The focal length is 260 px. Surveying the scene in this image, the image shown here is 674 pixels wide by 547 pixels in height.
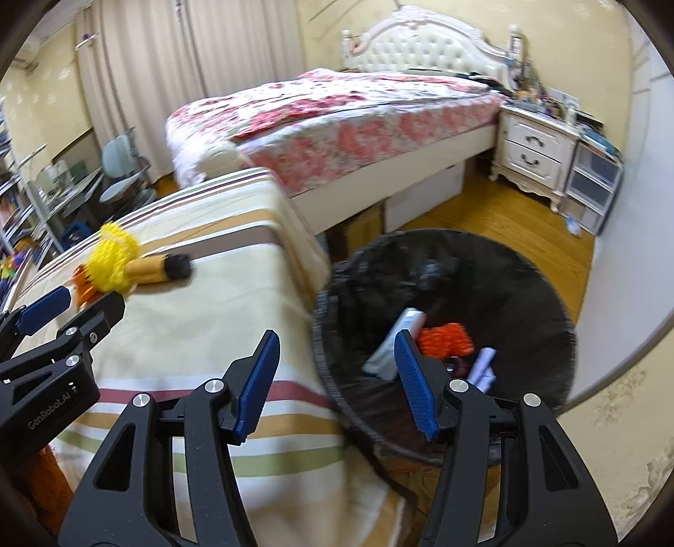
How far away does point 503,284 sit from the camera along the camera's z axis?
27.9 cm

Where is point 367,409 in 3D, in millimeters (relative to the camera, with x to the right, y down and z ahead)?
(27, 128, 216)

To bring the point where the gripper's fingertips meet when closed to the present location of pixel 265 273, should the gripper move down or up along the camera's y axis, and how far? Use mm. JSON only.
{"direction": "up", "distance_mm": 35}

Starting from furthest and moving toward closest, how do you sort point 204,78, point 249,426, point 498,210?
point 204,78 > point 498,210 > point 249,426

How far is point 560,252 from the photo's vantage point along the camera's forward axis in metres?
0.99

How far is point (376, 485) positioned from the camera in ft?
0.70

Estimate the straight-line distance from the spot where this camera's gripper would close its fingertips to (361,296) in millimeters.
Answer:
154

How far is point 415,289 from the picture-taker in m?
0.31

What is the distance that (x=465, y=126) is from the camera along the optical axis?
1047 millimetres

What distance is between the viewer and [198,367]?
0.458 feet

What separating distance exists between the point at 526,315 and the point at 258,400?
30.2 cm

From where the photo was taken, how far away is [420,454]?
5.60 inches

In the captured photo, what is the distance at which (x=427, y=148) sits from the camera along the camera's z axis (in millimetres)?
972

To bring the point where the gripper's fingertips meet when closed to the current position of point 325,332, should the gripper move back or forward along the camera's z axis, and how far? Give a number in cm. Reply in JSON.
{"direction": "forward", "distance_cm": 10.5}

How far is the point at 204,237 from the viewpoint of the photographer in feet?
0.78

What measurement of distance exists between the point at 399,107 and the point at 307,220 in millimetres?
538

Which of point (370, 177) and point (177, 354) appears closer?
point (177, 354)

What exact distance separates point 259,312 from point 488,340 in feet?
0.91

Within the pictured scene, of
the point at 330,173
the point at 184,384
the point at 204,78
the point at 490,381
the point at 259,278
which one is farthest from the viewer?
the point at 204,78

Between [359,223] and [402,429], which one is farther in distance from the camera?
[359,223]

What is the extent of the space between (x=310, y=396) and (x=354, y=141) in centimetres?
76.2

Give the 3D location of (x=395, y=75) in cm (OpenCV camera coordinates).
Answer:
(39.8, -135.4, 138.1)

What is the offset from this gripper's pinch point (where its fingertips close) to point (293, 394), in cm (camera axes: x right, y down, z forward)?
(-2.6, 3.2, 0.4)

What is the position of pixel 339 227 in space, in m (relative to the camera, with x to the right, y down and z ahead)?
(0.005, -0.167, 0.964)

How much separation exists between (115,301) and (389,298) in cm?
27.7

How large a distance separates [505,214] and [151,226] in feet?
5.13

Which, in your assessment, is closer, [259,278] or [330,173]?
[259,278]
